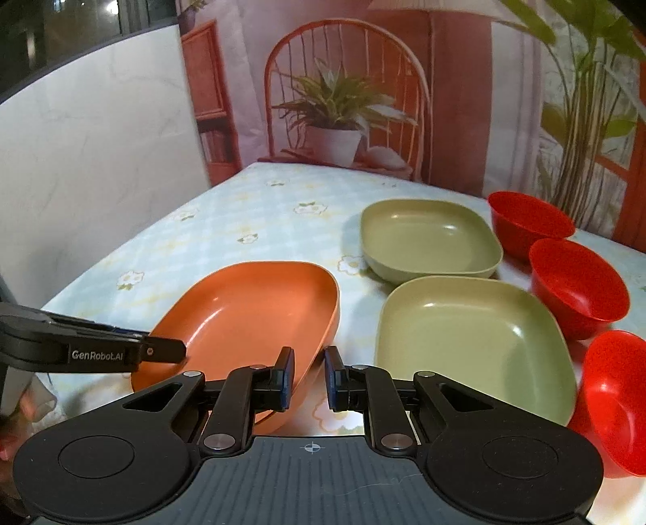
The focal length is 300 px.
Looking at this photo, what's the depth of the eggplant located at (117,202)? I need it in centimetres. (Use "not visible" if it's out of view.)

not visible

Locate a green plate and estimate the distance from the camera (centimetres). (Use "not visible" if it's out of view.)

(468,343), 21.3 cm

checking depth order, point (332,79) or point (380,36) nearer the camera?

Point (380,36).

